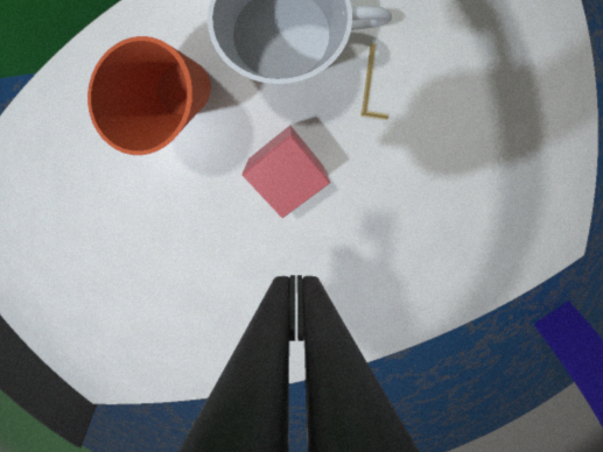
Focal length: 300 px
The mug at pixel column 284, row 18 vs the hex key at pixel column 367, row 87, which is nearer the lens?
mug

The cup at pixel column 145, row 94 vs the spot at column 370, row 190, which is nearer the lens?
cup at pixel column 145, row 94

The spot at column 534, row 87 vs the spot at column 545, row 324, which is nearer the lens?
spot at column 534, row 87

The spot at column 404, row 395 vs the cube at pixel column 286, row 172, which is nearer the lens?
cube at pixel column 286, row 172

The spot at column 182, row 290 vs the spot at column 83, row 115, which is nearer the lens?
spot at column 83, row 115

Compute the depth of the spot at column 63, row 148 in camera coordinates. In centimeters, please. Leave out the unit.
24.2

